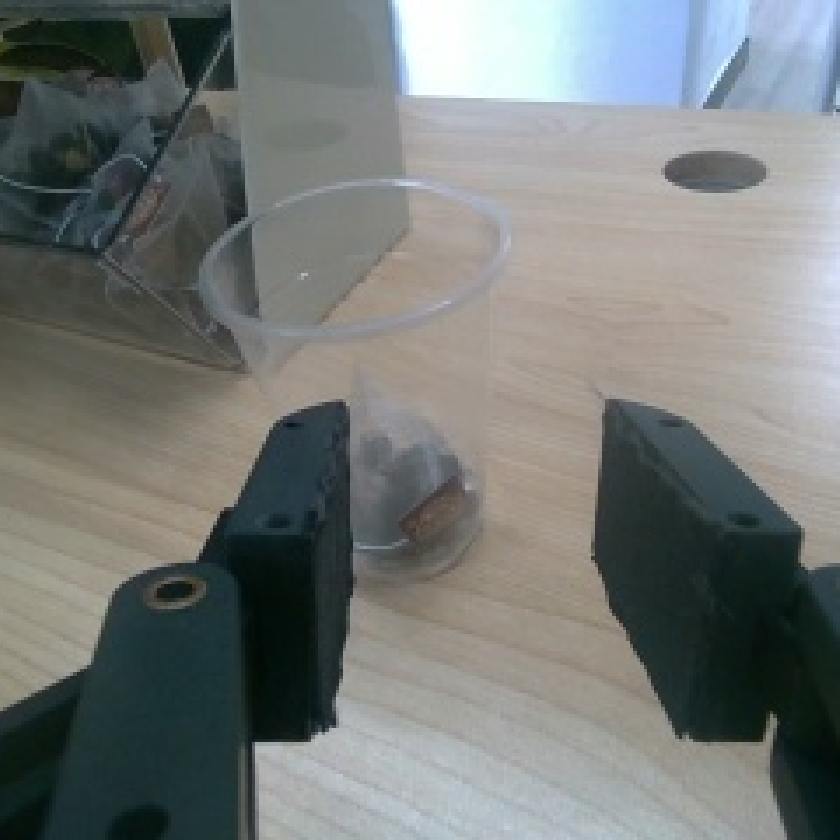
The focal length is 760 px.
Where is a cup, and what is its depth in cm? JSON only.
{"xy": [348, 278], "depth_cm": 22.1}
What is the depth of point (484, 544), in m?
0.22
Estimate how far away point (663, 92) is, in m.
1.70
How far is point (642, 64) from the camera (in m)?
1.69
